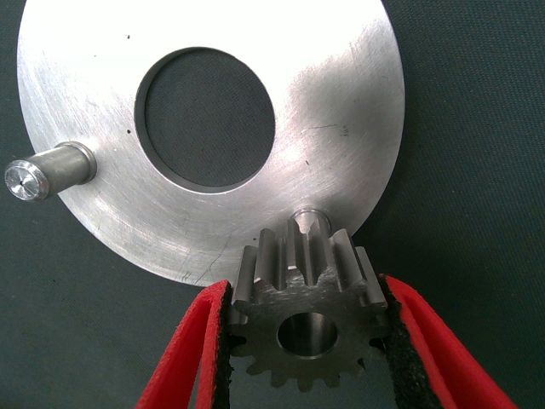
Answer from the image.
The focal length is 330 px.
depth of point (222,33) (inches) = 4
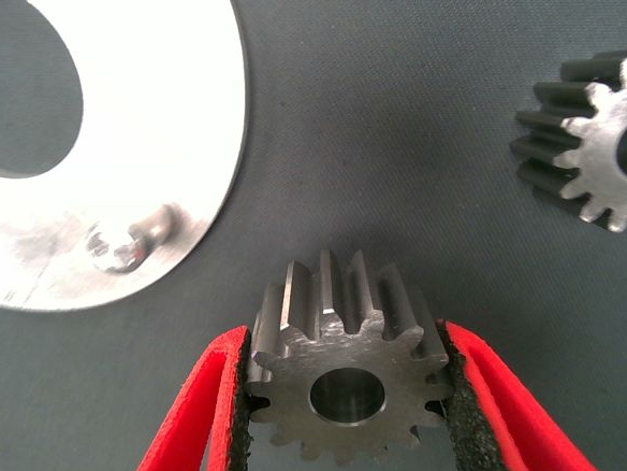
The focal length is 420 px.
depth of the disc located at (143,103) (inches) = 4
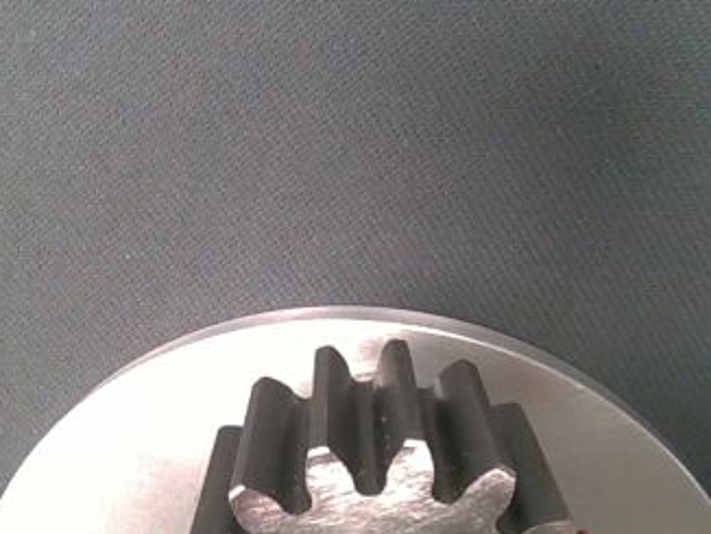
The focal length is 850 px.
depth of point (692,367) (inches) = 5
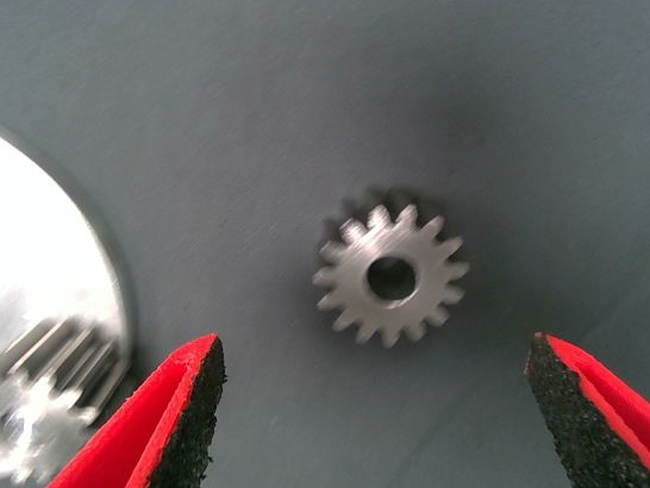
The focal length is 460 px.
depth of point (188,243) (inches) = 6
